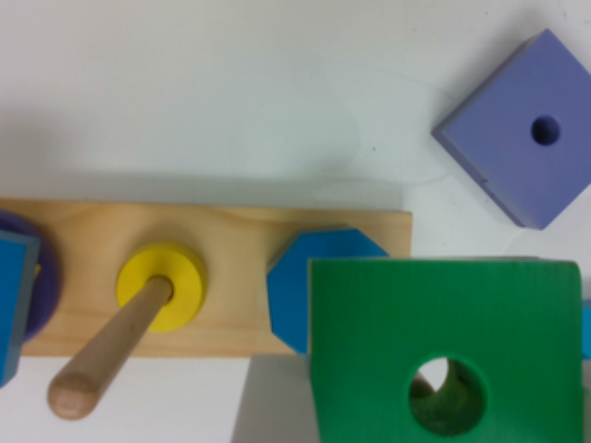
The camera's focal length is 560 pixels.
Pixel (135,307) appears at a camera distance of 232 mm.
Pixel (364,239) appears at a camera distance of 293 mm.
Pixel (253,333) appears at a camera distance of 323 mm.
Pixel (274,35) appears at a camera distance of 331 mm.
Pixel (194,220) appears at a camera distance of 317 mm.
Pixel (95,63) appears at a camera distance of 326 mm.
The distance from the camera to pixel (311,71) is 334 mm.
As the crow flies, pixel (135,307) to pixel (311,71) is 176 mm.
